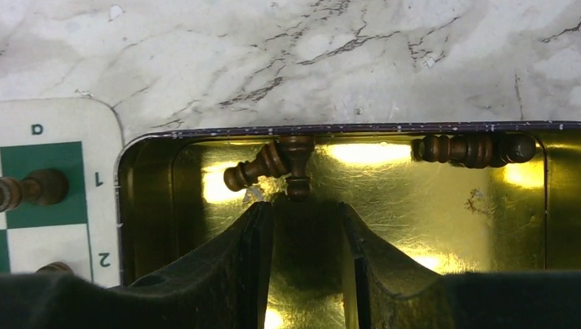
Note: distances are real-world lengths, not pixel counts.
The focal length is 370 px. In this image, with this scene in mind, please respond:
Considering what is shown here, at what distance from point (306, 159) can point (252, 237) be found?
0.175ft

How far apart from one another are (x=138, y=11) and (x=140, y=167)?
8.4cm

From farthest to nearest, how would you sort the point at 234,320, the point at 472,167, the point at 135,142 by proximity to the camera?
1. the point at 472,167
2. the point at 135,142
3. the point at 234,320

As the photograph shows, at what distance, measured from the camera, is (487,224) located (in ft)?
0.535

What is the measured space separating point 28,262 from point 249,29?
0.147m

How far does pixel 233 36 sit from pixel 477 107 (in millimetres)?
117

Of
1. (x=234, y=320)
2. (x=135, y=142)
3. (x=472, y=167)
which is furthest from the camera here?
(x=472, y=167)

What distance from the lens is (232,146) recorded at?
168mm

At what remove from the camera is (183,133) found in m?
0.116

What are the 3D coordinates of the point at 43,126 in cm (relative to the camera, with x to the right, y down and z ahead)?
(-11.1, -1.7, 17.2)

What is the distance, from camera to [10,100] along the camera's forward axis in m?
0.173

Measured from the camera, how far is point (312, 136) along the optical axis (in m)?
0.144

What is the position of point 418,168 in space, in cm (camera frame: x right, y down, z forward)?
(5.9, 0.2, 16.4)

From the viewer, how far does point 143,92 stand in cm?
17.1

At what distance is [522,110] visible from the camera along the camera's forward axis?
163mm

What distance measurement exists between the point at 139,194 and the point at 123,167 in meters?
0.013

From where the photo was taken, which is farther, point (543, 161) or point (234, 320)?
point (543, 161)

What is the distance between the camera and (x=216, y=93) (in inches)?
6.66

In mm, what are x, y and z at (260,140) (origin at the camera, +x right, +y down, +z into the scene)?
(-13, -11, 165)

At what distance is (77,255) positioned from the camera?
174mm

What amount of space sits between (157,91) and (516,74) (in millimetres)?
166

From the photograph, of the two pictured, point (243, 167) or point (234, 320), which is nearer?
point (234, 320)
